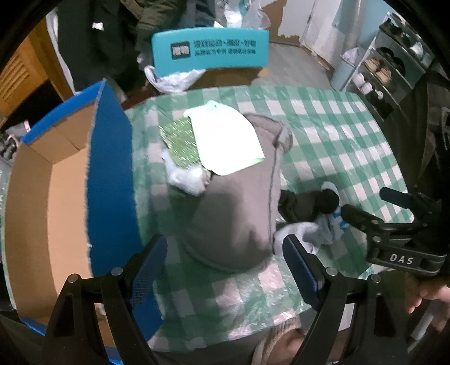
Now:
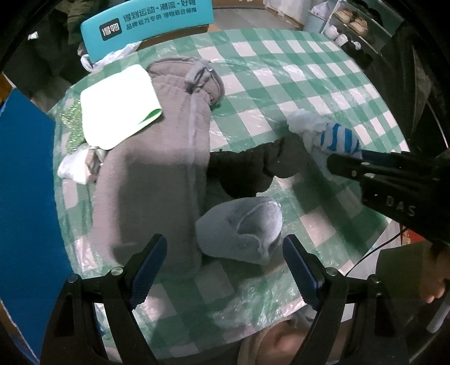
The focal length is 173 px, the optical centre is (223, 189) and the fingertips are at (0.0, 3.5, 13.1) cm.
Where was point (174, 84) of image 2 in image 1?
[265, 137]
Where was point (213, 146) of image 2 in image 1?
[280, 185]
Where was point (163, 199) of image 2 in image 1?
[256, 217]
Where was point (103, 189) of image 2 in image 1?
[212, 203]
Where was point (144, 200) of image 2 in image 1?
[244, 217]
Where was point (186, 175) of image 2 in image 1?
[269, 203]
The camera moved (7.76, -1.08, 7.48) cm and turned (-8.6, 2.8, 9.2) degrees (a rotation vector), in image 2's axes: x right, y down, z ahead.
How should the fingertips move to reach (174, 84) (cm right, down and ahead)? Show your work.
Same point in image 1: (265, 137)
Lens distortion: too large to triangulate
Depth by eye ≈ 13.4 cm
Right of the camera ≈ -4.6 cm
Down from the camera ≈ -9.7 cm
From the fingertips = (right, down, depth) - fingertips = (-4.6, -9.7, 13.4) - (0.0, 3.5, 13.1) = (-4.6, -13.2, 0.3) cm
Between the fingers? no
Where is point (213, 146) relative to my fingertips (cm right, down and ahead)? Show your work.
Same point in image 1: (280, 185)
Lens distortion: too large to triangulate
Depth by eye ≈ 18.3 cm
Right of the camera ≈ -1.1 cm
Down from the camera ≈ -4.7 cm
From the fingertips = (right, down, depth) - fingertips = (-1.1, -4.7, 18.3) - (0.0, 3.5, 13.1) = (-1.1, -8.2, 5.2) cm
Between the fingers? no
